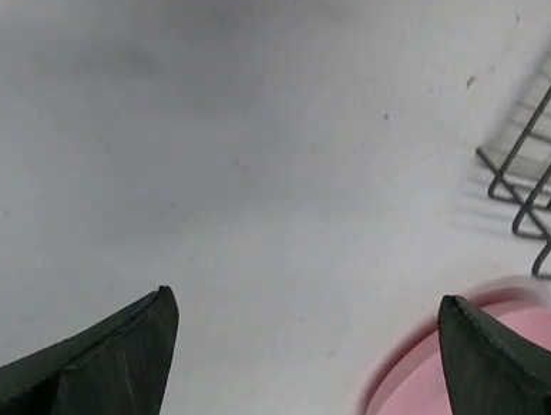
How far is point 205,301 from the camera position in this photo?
0.298 meters

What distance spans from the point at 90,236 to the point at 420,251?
20.0cm

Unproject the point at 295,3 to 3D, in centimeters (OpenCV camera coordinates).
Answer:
(0.8, -8.0, 22.3)

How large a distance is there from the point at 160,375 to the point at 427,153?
0.683 feet

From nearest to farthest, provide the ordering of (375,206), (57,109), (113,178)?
(57,109), (113,178), (375,206)

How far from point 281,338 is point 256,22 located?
0.196 meters

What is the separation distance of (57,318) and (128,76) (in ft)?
0.403

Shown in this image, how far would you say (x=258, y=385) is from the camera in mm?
363

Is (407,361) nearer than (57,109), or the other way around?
(57,109)

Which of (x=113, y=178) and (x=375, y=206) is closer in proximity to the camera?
(x=113, y=178)

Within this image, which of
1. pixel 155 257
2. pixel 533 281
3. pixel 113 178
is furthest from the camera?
pixel 533 281

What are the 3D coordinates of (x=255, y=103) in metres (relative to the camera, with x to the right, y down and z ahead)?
(-0.008, -0.044, 0.241)

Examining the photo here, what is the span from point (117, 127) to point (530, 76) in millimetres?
216

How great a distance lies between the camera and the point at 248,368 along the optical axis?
348mm

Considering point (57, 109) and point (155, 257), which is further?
point (155, 257)

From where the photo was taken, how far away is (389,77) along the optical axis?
261mm

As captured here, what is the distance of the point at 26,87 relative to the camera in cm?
20.3

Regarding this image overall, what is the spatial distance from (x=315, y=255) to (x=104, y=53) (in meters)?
0.157

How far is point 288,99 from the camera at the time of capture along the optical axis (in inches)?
9.69

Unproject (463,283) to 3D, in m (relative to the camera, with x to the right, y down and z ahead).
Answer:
(0.136, 0.055, 0.391)

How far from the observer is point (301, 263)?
0.311 metres

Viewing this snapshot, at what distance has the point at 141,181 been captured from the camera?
0.242 meters

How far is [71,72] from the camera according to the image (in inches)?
8.10
